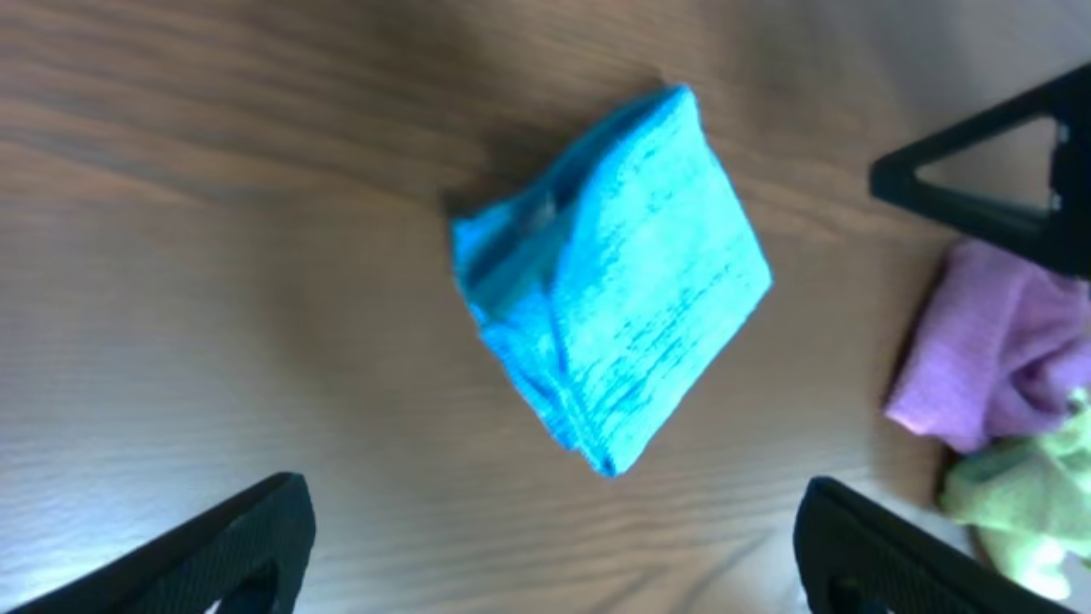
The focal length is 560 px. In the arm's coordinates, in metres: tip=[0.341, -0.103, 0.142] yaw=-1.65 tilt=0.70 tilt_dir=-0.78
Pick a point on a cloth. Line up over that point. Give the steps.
Cloth: pixel (611, 270)
Spot straight below the gripper: (370, 406)
Offset right in the image ≈ 0.087 m
Offset up in the image ≈ 0.058 m
Image right, in the arm's axes = (cos(yaw), sin(yaw)) = (cos(-1.65), sin(-1.65)) = (-0.079, -0.997)
Image up, in the arm's axes = (-sin(yaw), cos(yaw)) = (0.997, -0.079)
Move = offset right × image right + offset up × image up = 0.087 × (-0.079, -0.997) + 0.058 × (0.997, -0.079) = (0.051, -0.091) m
New position = tip + move = (0.341, -0.103) + (0.051, -0.091) = (0.392, -0.194) m
Distance to move = √(0.051² + (-0.091)²) = 0.104 m
Lined up before the move (within 0.02 m)? 0.104 ≥ 0.02, so no
